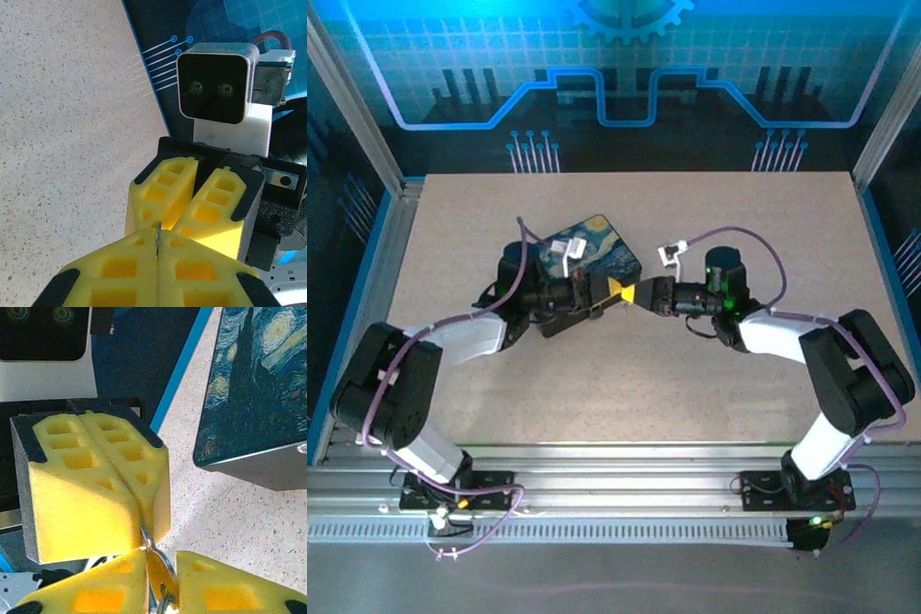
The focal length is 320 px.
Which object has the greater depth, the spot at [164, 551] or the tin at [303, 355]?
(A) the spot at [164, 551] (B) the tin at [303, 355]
A
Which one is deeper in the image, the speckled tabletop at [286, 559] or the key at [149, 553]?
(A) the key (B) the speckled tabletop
B
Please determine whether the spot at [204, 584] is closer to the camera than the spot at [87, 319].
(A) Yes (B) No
A
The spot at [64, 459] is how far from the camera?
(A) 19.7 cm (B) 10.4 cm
B
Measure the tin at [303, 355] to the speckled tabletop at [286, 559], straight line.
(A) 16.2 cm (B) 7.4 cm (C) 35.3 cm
A
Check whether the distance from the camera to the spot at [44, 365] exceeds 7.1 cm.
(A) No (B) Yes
B
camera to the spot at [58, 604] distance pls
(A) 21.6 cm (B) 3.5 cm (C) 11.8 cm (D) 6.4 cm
D
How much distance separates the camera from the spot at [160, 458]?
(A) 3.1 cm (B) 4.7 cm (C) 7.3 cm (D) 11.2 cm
D
